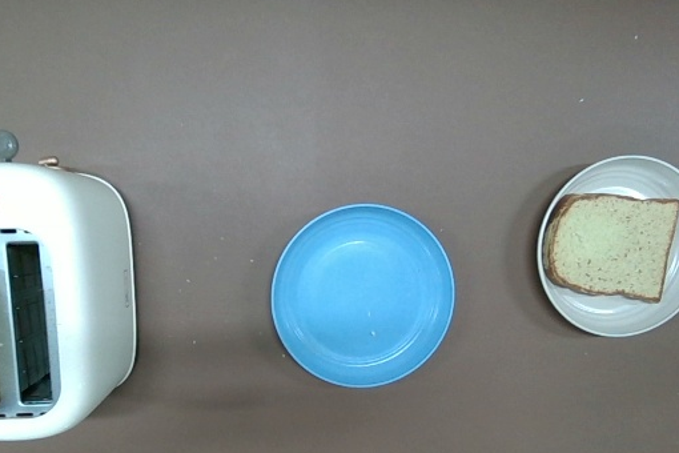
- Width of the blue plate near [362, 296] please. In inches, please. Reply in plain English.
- That'd be about 7.8 in.
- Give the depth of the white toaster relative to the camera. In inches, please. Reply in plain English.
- Depth: 17.2 in.
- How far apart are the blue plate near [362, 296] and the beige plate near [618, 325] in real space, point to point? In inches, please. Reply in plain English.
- approx 11.5 in
